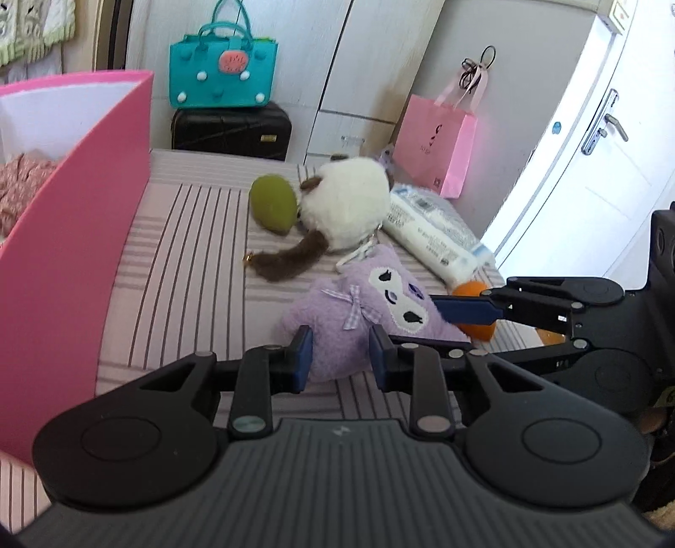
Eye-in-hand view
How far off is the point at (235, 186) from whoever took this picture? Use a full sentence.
The point at (235, 186) appears at a camera distance of 30.5cm.
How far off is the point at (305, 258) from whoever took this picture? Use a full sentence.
The point at (305, 258) appears at a camera distance of 23.8cm.
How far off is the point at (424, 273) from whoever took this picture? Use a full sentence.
The point at (424, 273) appears at a camera distance of 29.2cm.
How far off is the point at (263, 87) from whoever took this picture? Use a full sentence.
The point at (263, 87) appears at a camera distance of 78.4cm.
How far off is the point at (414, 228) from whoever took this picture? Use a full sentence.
The point at (414, 228) appears at a camera distance of 30.8cm.
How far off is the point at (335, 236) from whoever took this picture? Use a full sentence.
The point at (335, 236) appears at a camera distance of 25.0cm.
